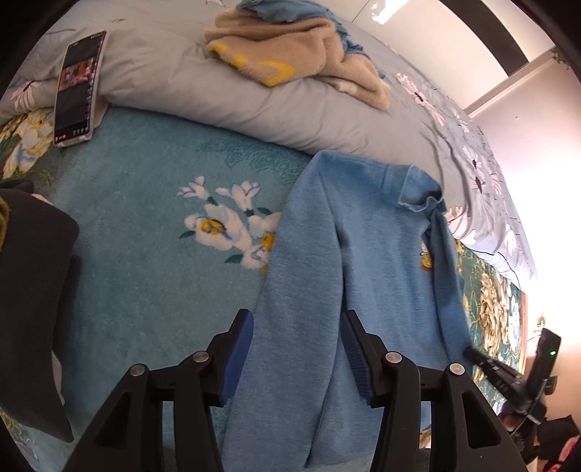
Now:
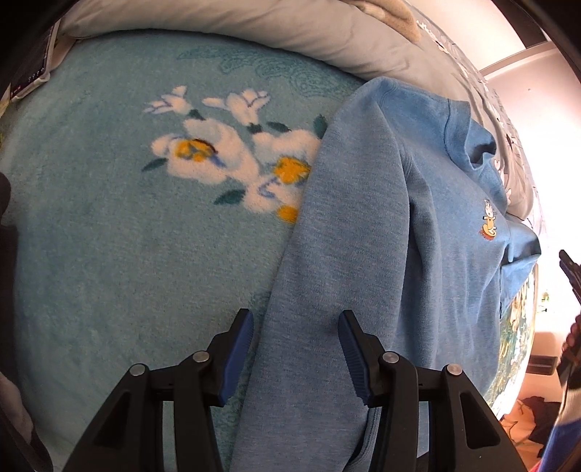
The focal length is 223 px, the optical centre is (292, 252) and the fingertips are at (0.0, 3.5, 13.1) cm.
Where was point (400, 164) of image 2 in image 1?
[334, 231]
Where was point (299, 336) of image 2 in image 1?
[270, 344]
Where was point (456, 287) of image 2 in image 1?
[398, 316]
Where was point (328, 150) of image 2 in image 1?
[284, 225]
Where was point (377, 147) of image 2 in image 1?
[318, 221]
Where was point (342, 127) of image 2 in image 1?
[294, 205]
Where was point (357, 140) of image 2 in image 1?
[305, 213]
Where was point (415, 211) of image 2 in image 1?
[344, 262]
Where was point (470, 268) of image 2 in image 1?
[414, 301]
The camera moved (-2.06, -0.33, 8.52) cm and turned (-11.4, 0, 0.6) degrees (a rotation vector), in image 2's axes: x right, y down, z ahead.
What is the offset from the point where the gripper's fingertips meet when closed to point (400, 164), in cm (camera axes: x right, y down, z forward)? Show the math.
In image 1: (334, 231)
Lens distortion: too large to triangulate
Estimated depth ≈ 13.9 cm
Right of the camera ≈ 7.9 cm
Down from the camera ≈ -6.4 cm
From the fingertips = (right, down, depth) - fingertips = (7.9, -6.4, 13.9) - (0.0, 3.5, 13.1) = (7.9, -9.9, 0.8) cm
Between the fingers? no
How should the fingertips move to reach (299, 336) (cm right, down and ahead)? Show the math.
In image 1: (270, 344)
Lens distortion: small
Without the rotation = (270, 344) rotated by (11.4, 0, -0.6) degrees = (272, 296)
Disparity in y = 296 - 336 = -40 px
Pixels from centre = 296 - 252 = 44 px
Depth = (focal length · move down - pixels from centre · move ahead) / disparity = (223 · (-0.33) - 44 · 8.52) / (-40) = (-73.59 - 374.88) / (-40) = -448.47 / (-40) = 11.2 cm
Right of the camera ≈ 0.4 cm
Down from the camera ≈ 4.5 cm
From the fingertips = (right, down, depth) - fingertips = (0.4, 4.5, 11.2) - (0.0, 3.5, 13.1) = (0.4, 1.0, -1.9) cm
Between the fingers? yes
